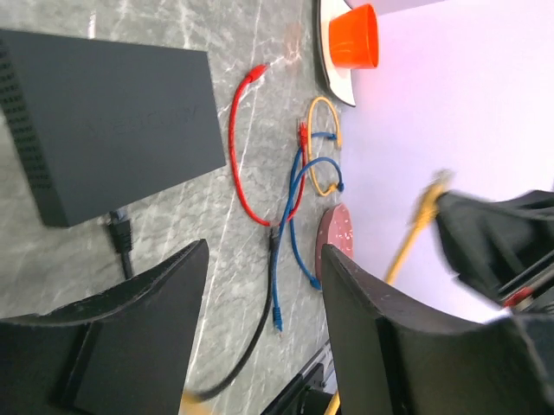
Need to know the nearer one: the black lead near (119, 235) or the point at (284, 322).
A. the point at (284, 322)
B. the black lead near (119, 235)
B
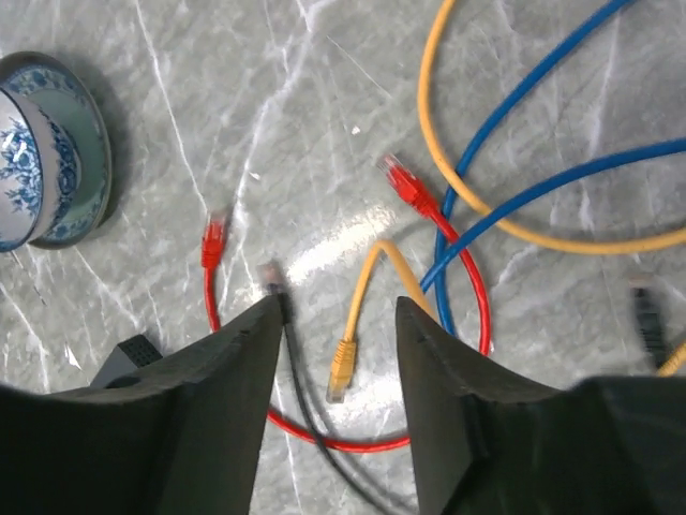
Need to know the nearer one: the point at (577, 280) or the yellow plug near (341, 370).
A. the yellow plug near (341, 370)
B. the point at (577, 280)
B
